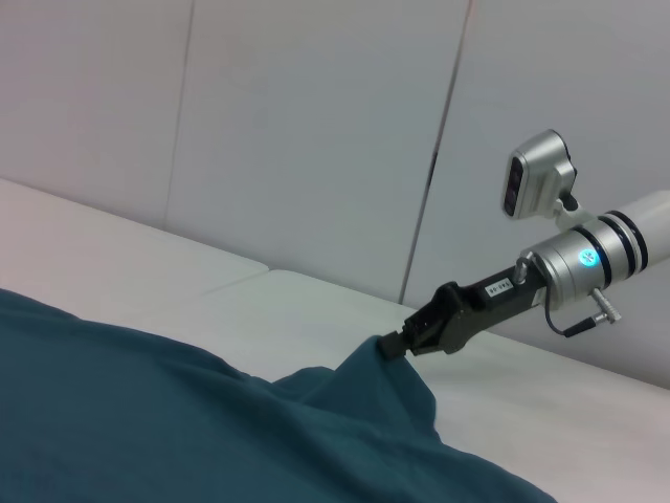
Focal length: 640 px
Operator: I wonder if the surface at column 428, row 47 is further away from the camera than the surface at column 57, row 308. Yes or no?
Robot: Yes.
